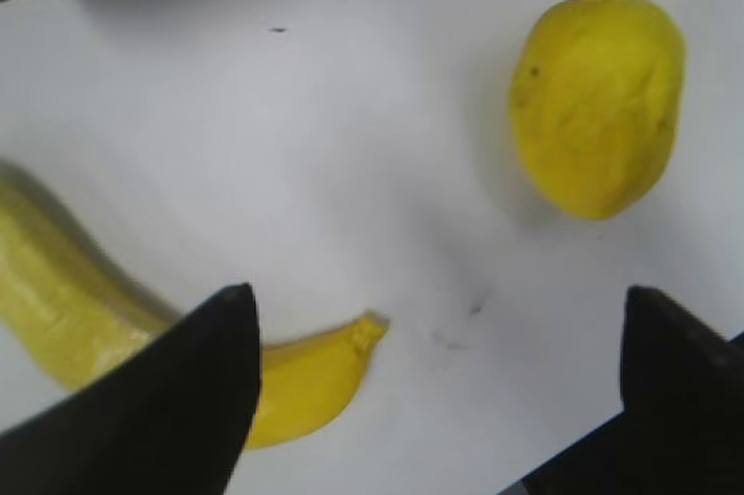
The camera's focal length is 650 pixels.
Q1. Tell me whether the hand should shift up or down, as the wrist camera sees it, to point at the lemon at x=596, y=99.
A1. up

Q2. Tell me whether the banana at x=80, y=312 sits left of the fingers. Return a boolean.
A2. true

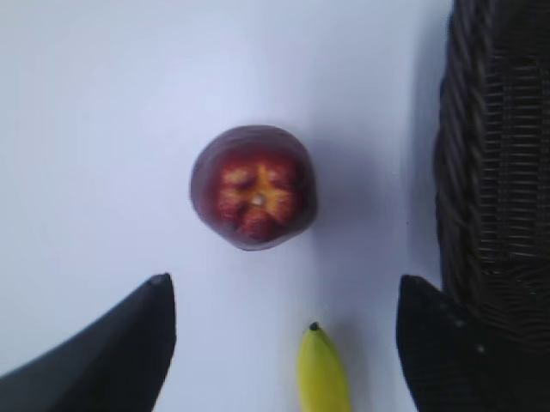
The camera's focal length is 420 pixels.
Q3. Tell me whether the hand should shift up or down, as the wrist camera sees it, to point at the banana at x=322, y=373.
A3. down

Q4. Tell me whether the banana at x=322, y=373 sits left of the fingers. Return a boolean.
A4. false

